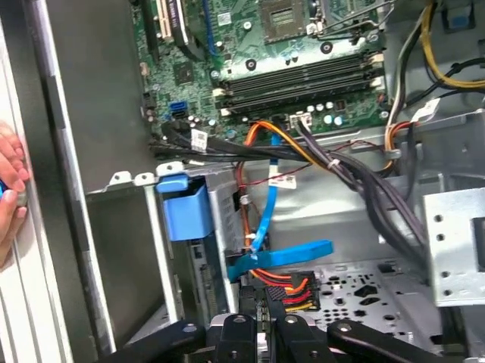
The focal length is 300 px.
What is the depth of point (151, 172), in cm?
31.3
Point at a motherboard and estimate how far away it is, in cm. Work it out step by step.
Position in the image: (226, 64)
Opposite edges: (141, 71), (383, 71)
Size in the image = 383 - 141 = 242 px
Actual size ≈ 24.0 cm
Distance = focal length * actual size / size in the image = 300 * 24.0 / 242 = 29.8 cm
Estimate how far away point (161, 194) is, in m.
0.194
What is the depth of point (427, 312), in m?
0.217
